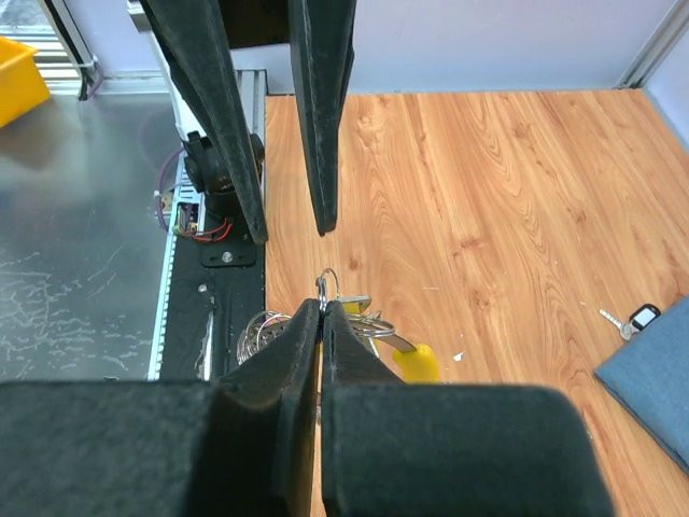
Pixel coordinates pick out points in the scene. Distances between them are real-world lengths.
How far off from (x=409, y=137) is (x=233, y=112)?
61.4cm

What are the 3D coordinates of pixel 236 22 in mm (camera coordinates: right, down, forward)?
(-37, -83, 147)

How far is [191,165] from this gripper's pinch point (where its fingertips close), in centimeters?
38.1

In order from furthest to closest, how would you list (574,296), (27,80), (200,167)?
1. (27,80)
2. (574,296)
3. (200,167)

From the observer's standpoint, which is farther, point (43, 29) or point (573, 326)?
point (43, 29)

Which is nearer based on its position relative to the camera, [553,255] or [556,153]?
[553,255]

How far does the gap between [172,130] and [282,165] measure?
192mm

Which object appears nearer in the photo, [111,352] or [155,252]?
[111,352]

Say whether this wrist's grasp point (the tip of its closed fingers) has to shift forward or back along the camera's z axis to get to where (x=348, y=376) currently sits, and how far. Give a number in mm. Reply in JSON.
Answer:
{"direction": "back", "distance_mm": 68}

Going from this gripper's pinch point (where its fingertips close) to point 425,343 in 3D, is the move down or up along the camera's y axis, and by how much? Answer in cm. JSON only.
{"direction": "down", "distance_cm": 8.6}

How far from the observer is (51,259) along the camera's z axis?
1.760ft

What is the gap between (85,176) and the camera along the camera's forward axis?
0.611 meters

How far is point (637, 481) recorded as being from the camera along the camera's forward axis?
0.437 meters

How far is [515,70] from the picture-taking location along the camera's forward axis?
80.0cm

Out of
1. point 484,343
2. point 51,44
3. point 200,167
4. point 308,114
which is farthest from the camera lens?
point 51,44

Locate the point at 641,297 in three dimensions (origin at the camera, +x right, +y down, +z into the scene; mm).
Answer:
(401, 56, 554)

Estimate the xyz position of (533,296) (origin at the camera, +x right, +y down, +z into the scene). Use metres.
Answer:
(0.252, 0.054, 0.547)

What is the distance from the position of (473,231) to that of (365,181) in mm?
175

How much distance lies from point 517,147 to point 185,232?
1.771 ft

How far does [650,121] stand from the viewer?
74.4 centimetres

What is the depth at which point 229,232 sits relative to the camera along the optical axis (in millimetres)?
565

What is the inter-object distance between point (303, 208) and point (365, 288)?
0.152m

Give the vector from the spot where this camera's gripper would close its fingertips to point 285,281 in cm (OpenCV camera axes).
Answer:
(-6.5, 1.4, 39.1)

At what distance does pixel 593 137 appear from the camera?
0.715 meters

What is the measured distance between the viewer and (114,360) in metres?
0.474

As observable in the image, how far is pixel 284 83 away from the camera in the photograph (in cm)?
77.9

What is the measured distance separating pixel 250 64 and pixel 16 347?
57.0 cm
